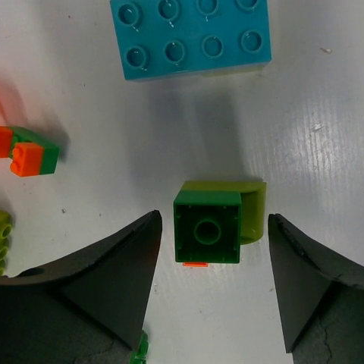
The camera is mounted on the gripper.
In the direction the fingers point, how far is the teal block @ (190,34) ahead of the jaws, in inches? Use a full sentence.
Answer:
The forward distance from the fingertips along the gripper's pointing direction to the teal block @ (190,34) is 1.7 in.
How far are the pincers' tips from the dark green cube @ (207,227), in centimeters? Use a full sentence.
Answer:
The gap from the gripper tips to the dark green cube @ (207,227) is around 0.8 cm.
